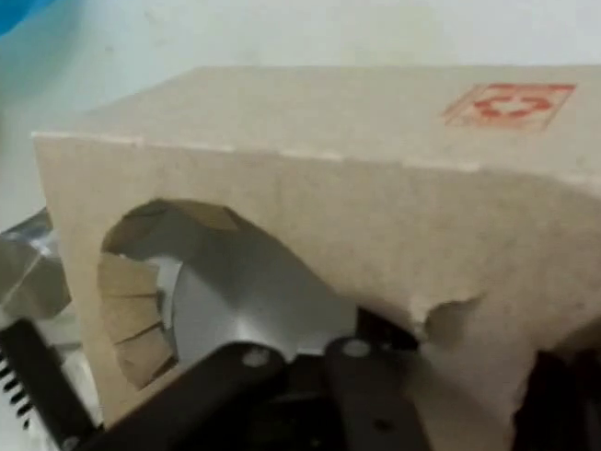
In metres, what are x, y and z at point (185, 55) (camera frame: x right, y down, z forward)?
(-0.057, -0.083, 0.330)

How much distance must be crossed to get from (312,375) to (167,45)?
0.795 feet

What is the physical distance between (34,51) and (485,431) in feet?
1.016

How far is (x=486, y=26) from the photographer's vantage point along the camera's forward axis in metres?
0.289

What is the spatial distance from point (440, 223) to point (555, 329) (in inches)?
1.06

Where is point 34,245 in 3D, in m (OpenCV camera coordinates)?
(-0.119, 0.009, 0.294)

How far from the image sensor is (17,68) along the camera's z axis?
1.180 feet

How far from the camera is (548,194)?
11.1 cm

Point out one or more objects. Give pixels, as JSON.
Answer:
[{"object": "box", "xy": [298, 116]}]

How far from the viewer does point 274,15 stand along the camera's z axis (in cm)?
31.1

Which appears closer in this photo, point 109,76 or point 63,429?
point 109,76

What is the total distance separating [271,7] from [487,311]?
8.75 inches

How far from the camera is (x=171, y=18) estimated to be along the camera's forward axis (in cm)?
32.5

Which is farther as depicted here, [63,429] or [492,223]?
[63,429]

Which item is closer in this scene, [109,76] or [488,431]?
[488,431]

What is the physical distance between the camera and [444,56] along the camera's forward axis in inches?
11.71

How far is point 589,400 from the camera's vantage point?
105 mm

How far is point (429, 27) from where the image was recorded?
11.60 inches
